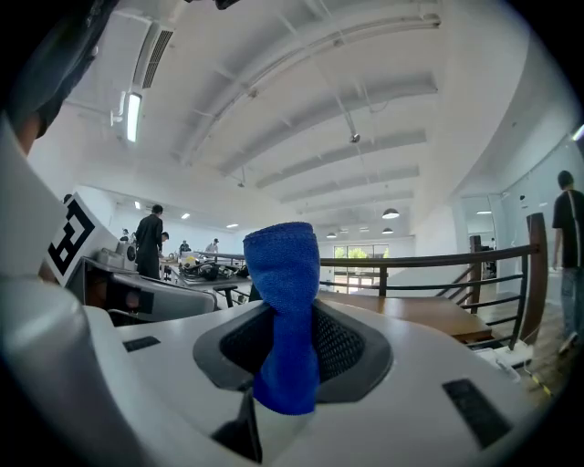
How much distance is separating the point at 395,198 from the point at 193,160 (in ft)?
21.912

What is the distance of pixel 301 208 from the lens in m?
6.401

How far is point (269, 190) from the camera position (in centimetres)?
522.7

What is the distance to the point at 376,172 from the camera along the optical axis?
3720 millimetres

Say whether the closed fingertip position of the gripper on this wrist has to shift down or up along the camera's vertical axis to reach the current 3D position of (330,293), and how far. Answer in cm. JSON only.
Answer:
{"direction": "down", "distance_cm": 44.3}

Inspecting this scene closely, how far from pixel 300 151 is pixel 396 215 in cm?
322.7

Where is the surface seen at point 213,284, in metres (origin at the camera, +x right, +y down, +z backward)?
(-0.723, 0.461, -1.116)

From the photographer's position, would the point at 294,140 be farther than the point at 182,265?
Yes

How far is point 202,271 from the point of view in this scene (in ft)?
4.038

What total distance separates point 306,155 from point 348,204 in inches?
115.67

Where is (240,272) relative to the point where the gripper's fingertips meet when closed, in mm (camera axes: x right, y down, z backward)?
(-617, 411, -1453)

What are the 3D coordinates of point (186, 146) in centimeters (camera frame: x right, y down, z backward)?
(-249.4, -204.2, -246.3)

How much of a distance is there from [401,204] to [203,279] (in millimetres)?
6454

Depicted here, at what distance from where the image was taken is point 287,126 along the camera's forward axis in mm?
2483

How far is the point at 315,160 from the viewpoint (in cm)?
367.8

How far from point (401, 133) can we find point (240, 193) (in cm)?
503.3

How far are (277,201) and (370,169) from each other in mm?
3828

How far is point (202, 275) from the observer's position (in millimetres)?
1220

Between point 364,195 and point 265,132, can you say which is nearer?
point 265,132

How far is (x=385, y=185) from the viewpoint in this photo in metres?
4.070

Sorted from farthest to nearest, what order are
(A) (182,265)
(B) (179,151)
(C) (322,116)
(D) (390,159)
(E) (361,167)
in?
1. (E) (361,167)
2. (D) (390,159)
3. (B) (179,151)
4. (C) (322,116)
5. (A) (182,265)

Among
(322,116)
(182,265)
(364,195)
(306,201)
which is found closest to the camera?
(182,265)

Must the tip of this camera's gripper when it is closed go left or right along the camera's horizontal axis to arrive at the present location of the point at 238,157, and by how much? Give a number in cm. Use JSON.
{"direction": "left", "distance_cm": 147.3}

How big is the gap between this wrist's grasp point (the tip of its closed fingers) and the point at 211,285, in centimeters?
128.4

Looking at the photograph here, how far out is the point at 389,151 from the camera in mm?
2839

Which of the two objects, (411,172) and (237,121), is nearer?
(237,121)

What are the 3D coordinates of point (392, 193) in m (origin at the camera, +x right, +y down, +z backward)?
(3.671, -1.455, -4.364)
